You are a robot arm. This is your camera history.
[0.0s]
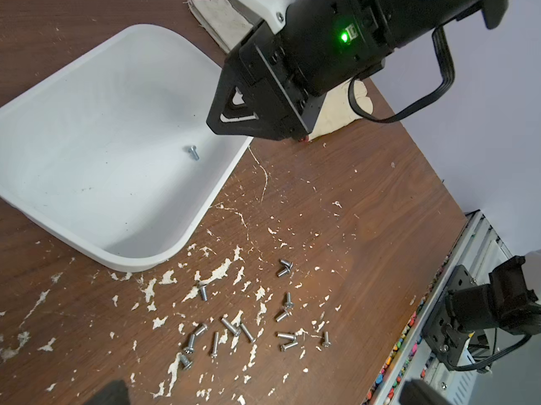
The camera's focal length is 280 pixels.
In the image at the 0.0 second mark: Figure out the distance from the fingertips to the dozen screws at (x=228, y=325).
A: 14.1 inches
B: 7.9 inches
B

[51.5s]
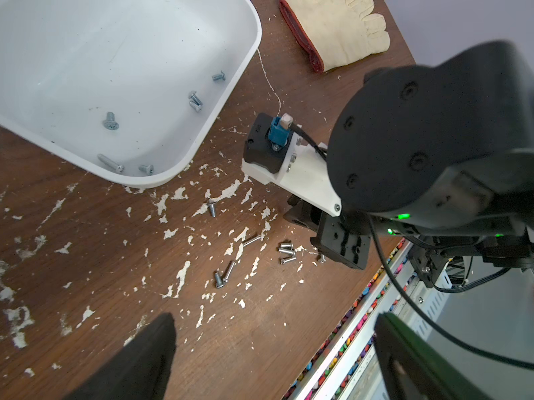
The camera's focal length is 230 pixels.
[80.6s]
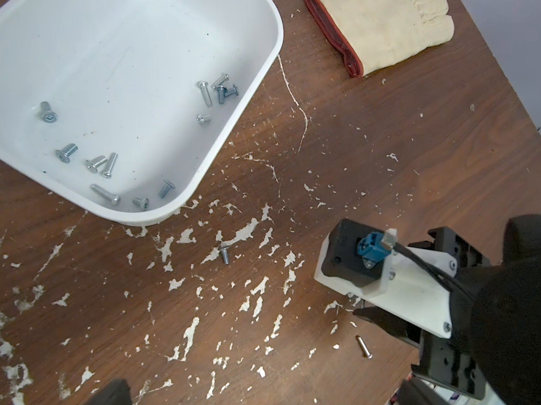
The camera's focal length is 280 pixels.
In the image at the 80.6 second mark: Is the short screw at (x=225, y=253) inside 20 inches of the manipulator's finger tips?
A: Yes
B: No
A

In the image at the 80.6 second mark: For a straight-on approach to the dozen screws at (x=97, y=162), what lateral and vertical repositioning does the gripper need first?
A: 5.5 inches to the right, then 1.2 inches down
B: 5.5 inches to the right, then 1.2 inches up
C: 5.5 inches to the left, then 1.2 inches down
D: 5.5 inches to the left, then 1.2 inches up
D

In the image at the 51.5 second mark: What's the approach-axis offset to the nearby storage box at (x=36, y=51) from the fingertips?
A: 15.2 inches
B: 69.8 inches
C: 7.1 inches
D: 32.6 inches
C

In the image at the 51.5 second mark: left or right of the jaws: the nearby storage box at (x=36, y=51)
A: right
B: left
B

